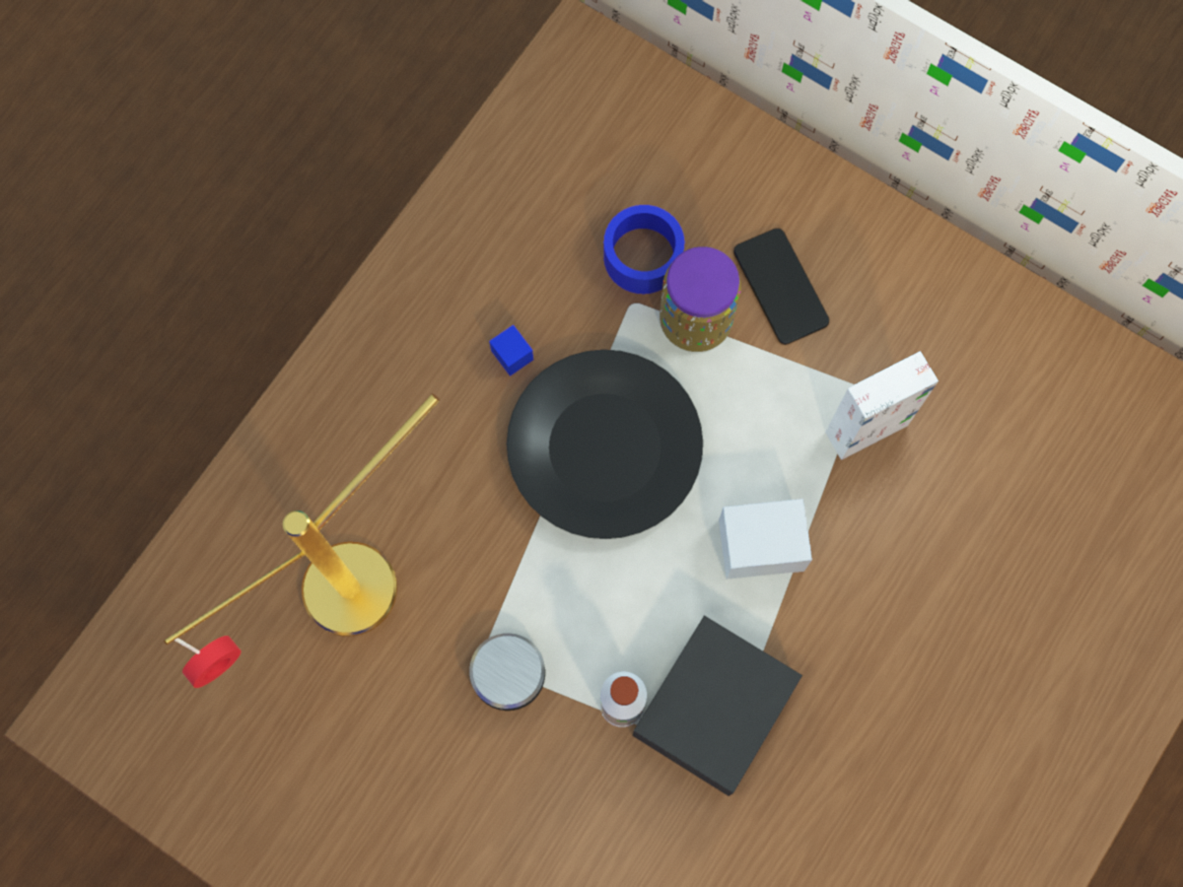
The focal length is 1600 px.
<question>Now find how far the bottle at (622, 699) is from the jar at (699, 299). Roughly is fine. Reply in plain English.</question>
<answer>That's roughly 0.5 m.</answer>
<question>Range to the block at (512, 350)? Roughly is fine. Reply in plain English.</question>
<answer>Approximately 1.9 m.</answer>
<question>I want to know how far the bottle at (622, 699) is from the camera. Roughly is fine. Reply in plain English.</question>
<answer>I'd estimate 1.7 m.</answer>
